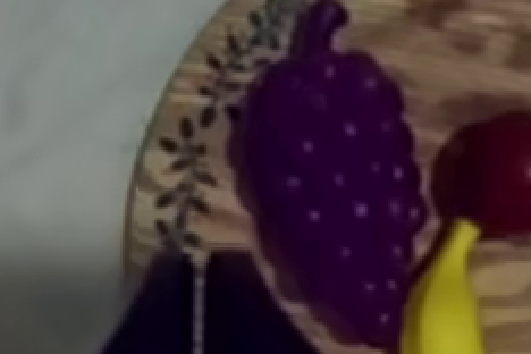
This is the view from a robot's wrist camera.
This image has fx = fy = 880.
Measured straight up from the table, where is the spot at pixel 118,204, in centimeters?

0.0 centimeters

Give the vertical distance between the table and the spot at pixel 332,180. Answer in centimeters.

5.1 centimeters

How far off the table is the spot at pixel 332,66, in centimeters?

4.9 centimeters

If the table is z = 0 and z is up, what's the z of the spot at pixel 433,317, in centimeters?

2.9 centimeters

